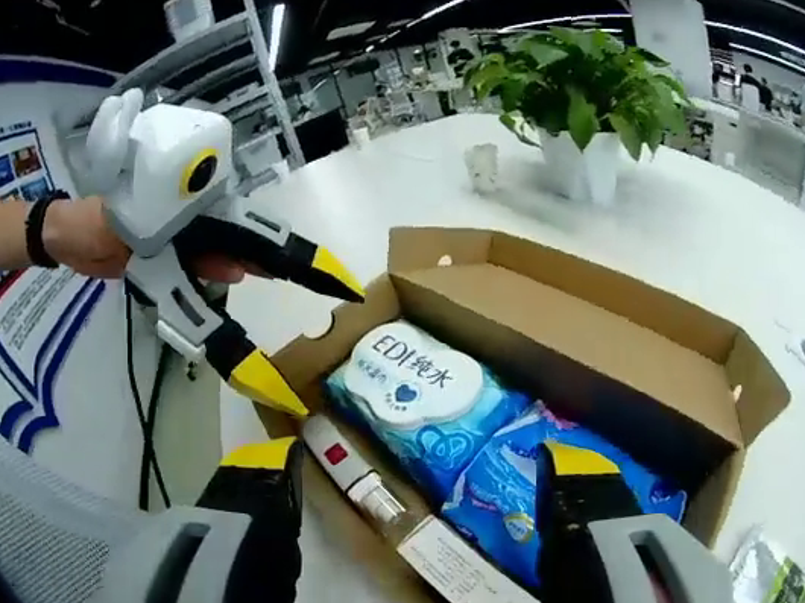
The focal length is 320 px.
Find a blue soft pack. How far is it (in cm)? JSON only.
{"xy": [423, 395], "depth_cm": 19.8}
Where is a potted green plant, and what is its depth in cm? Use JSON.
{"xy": [594, 94], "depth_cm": 33.5}
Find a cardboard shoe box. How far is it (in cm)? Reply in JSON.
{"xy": [473, 301], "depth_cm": 23.3}
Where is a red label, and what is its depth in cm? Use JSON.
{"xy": [334, 453], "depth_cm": 21.4}
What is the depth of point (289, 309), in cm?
42.8
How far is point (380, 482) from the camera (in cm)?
19.6
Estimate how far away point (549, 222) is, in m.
0.457
